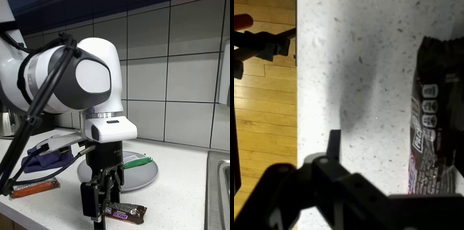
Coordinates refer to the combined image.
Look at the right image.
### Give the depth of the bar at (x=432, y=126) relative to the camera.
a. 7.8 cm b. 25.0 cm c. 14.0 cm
c

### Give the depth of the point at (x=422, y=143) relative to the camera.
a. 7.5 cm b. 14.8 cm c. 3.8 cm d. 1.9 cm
b

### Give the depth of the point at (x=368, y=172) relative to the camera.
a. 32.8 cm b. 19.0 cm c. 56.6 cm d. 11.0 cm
b

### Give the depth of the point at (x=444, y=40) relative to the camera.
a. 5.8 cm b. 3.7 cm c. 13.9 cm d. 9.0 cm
c

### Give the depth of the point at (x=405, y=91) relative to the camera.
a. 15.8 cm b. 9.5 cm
a

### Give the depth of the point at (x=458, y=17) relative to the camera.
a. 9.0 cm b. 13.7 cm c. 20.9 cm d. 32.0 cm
b

